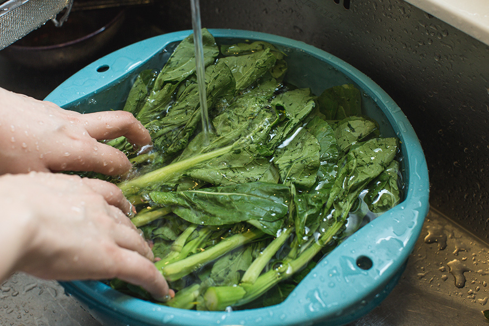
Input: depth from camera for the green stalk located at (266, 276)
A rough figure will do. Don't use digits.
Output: Thirty-seven centimetres.
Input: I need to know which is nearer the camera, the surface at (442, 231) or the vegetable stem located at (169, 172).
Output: The vegetable stem located at (169, 172).
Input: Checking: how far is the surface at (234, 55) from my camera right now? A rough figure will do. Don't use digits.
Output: Fifty-two centimetres.
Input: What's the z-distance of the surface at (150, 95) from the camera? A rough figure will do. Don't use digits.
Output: Fifty centimetres.
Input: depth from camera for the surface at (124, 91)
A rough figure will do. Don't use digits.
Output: Fifty centimetres.
